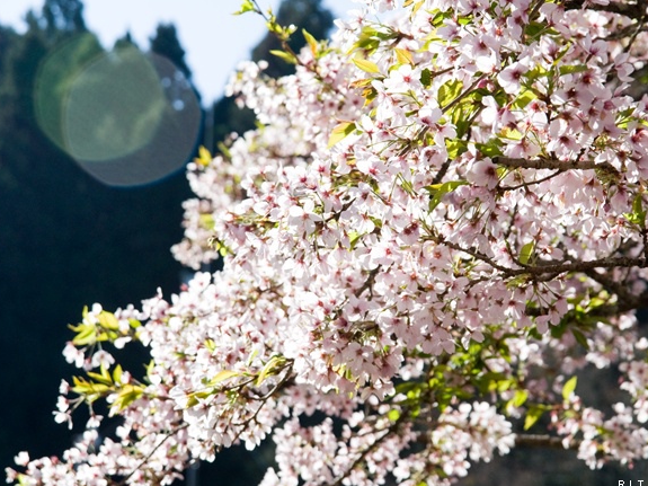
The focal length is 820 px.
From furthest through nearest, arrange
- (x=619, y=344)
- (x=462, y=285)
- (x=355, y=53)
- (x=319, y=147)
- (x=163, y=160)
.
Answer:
(x=163, y=160) → (x=619, y=344) → (x=319, y=147) → (x=355, y=53) → (x=462, y=285)

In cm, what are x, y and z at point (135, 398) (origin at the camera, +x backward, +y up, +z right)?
(-311, -59, -71)

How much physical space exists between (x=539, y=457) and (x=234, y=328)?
443 inches

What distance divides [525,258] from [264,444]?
12.1m

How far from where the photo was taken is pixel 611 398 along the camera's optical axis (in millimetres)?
12338

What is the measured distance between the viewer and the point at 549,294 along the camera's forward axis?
243 cm

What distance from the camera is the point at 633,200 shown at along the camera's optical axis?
6.94 ft

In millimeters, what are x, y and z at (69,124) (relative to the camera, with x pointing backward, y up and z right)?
(-19835, 2840, -6110)

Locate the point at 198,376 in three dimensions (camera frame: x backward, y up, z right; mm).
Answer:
(-2779, -449, -422)

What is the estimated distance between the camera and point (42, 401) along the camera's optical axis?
15810mm

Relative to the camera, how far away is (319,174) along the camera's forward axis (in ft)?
6.80

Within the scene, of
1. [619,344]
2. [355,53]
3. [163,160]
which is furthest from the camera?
[163,160]

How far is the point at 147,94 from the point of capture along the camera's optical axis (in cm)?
2067

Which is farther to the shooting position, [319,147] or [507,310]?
[319,147]

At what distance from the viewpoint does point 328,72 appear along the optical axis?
3.70m

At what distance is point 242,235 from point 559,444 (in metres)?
2.23

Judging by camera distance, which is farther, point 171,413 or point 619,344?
point 619,344

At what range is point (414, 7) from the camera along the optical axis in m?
2.40

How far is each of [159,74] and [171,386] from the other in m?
19.0

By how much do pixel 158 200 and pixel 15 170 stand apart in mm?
3136

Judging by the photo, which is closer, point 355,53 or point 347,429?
point 355,53

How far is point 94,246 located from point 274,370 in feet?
50.9

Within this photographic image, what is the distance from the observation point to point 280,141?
6550 millimetres
